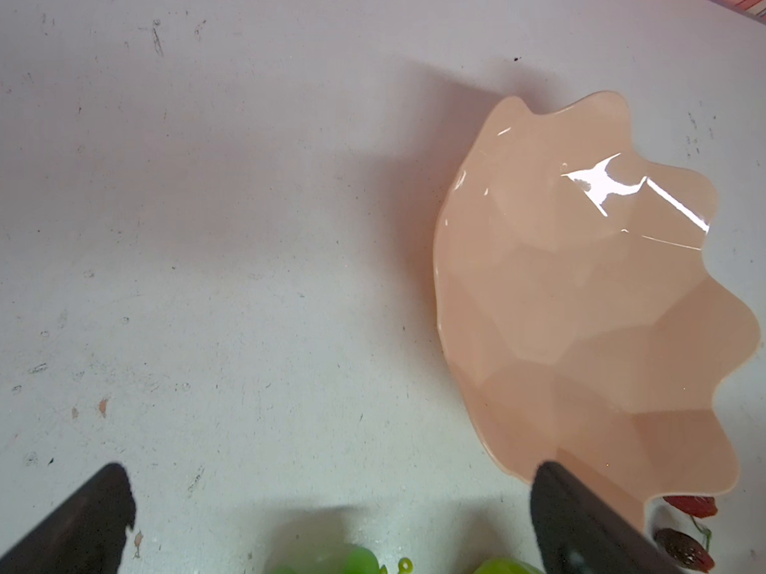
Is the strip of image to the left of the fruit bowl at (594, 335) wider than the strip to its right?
Yes.
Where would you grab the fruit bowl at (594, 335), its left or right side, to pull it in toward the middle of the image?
Left.
